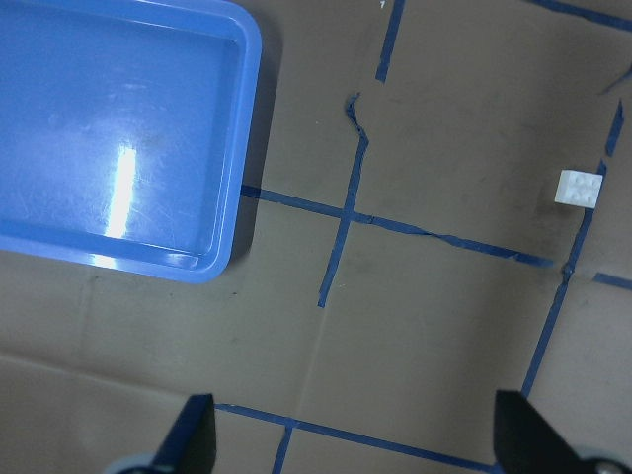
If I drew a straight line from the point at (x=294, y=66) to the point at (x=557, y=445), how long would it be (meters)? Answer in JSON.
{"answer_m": 0.409}
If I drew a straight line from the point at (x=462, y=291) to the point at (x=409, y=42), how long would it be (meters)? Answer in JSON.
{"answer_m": 0.256}
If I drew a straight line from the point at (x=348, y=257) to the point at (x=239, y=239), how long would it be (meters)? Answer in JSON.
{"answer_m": 0.114}
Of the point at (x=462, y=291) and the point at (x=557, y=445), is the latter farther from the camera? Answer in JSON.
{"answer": false}
